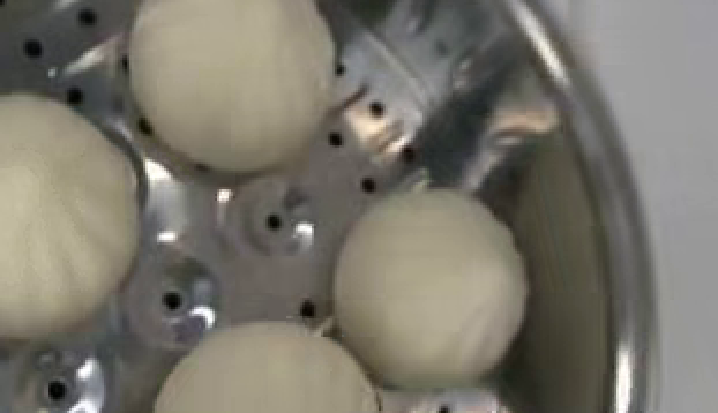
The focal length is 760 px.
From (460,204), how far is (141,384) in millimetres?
134

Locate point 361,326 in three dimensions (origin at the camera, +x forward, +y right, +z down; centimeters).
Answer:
(27.7, 0.0, 4.4)

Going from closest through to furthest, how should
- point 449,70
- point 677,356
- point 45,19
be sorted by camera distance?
point 45,19 < point 449,70 < point 677,356

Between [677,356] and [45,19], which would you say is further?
[677,356]

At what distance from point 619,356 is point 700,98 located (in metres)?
0.295

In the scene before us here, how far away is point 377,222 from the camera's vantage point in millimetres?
286

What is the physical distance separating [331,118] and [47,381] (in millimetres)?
148

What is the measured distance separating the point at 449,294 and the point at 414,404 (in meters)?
0.048

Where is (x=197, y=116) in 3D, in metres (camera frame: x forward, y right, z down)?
(0.253, -0.054, -0.030)

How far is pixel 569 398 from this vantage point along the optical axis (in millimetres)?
275

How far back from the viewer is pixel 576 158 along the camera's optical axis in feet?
0.960

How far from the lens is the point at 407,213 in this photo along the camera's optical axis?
0.935 feet

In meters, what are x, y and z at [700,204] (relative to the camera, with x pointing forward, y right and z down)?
(0.492, 0.200, 0.001)

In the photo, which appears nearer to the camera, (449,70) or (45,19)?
(45,19)

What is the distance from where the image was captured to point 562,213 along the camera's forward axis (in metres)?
0.295

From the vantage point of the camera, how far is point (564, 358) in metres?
0.282

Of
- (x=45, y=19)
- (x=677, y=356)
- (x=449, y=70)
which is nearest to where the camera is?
(x=45, y=19)

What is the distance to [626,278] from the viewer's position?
0.276 m

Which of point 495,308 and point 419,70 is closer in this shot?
point 495,308

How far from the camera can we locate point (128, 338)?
0.834 feet

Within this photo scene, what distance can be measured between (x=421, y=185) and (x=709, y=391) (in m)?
0.246

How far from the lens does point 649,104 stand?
54.2 centimetres

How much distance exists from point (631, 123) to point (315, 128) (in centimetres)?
33.6
